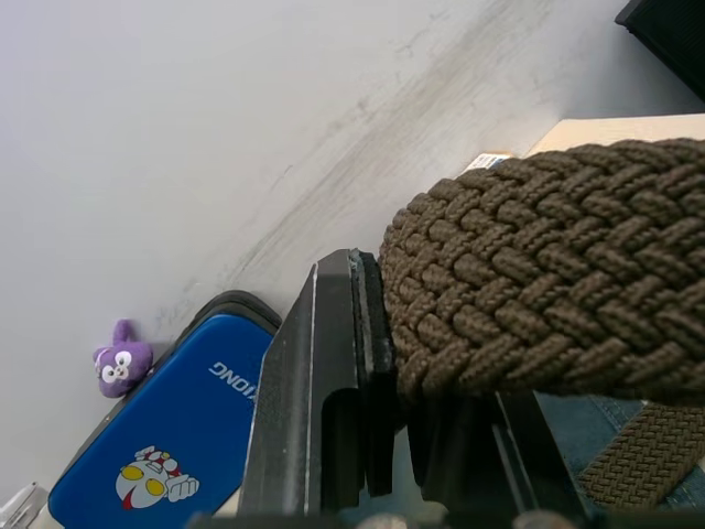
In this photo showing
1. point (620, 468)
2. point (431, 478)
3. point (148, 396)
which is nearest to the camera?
point (431, 478)

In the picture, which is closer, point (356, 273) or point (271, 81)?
point (356, 273)

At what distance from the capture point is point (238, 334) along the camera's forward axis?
575 mm

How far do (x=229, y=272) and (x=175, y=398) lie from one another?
208 millimetres

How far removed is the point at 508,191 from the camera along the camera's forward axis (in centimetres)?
6.3

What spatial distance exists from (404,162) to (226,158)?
273 mm

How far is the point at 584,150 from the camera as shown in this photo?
0.062 m

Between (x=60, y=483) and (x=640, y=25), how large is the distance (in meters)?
1.017

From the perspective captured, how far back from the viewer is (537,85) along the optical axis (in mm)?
662

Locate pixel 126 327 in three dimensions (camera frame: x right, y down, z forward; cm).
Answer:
(-35.4, 10.6, 67.1)

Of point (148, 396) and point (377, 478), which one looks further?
point (148, 396)

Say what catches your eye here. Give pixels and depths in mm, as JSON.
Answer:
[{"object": "weave", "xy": [551, 299], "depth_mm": 57}]

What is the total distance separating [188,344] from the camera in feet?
1.860

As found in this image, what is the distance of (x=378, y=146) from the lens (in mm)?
668

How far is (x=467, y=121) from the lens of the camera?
0.669 m

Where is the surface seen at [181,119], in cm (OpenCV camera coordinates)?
(-25.1, -20.6, 63.1)

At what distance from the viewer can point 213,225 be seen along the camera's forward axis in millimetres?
675

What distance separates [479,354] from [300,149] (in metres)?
0.638
